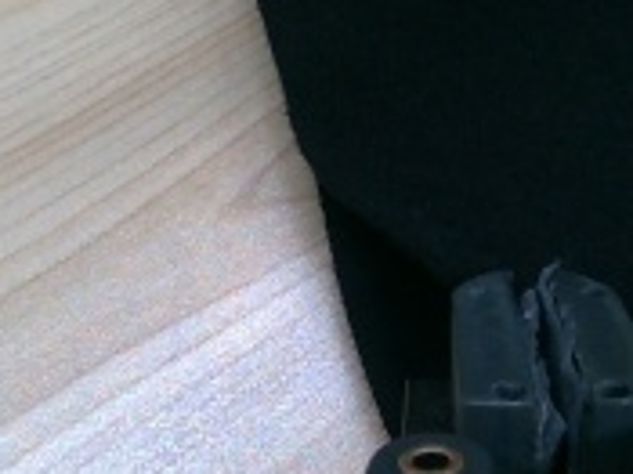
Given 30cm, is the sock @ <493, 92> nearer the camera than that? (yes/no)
Yes
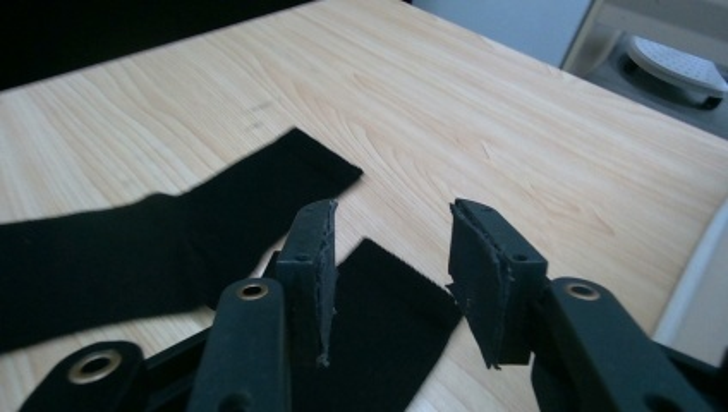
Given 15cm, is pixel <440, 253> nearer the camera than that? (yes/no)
No
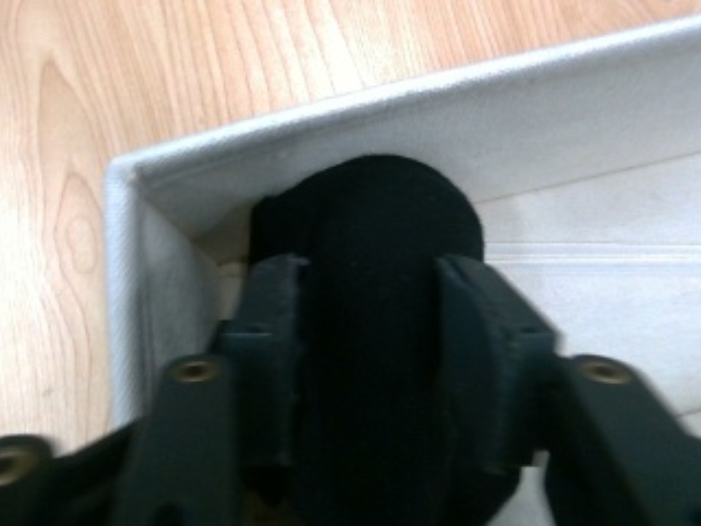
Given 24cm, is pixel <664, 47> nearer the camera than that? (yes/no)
Yes
